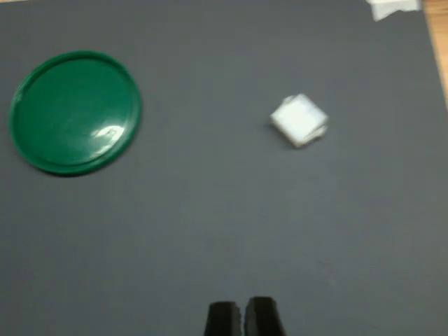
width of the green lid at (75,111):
9 cm.
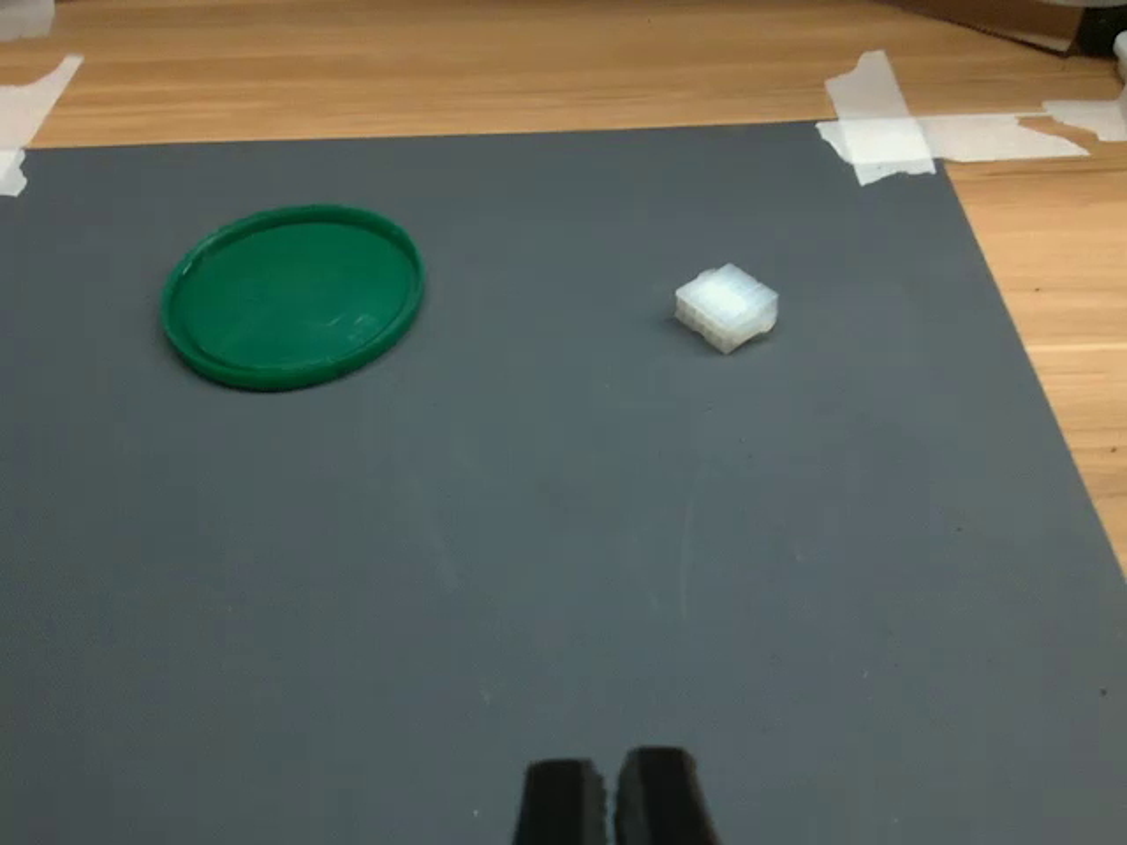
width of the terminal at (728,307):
3 cm.
